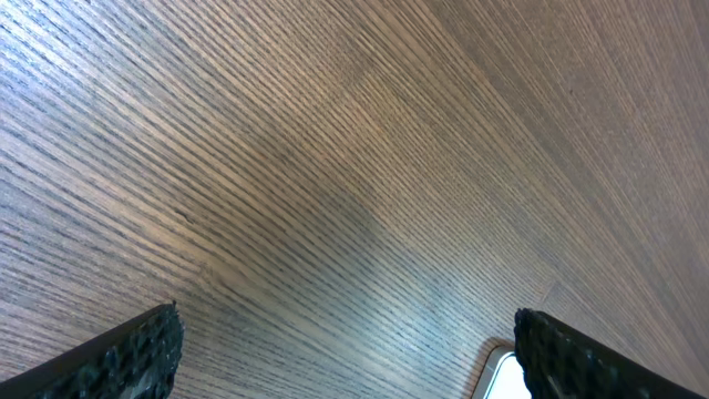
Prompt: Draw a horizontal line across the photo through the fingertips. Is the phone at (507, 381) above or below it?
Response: below

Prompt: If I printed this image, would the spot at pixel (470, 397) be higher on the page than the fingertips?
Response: no

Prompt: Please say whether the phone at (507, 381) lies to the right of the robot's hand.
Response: yes

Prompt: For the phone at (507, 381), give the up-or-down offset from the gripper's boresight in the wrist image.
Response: 3.9 inches down

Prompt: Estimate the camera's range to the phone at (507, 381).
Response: about 7.5 inches

